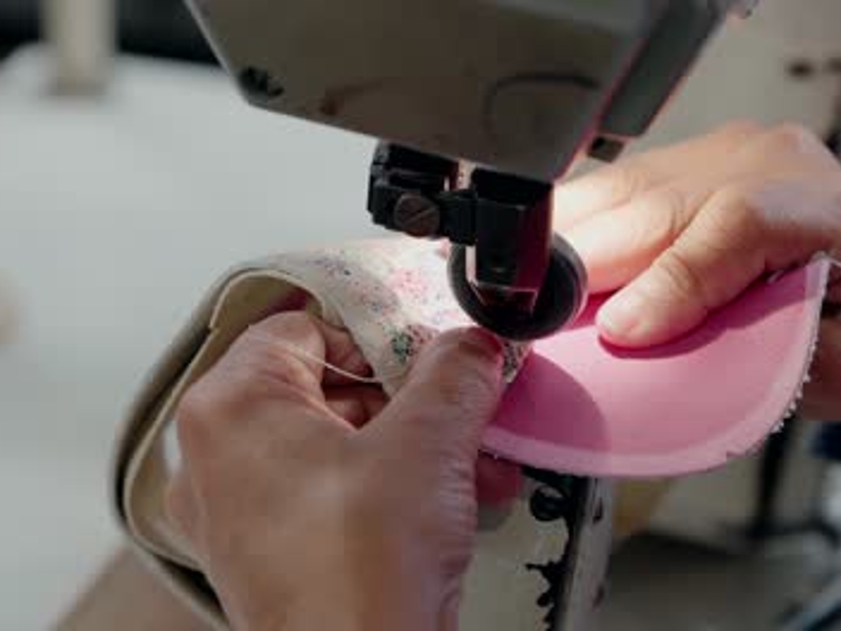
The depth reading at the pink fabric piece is 69.6 cm.
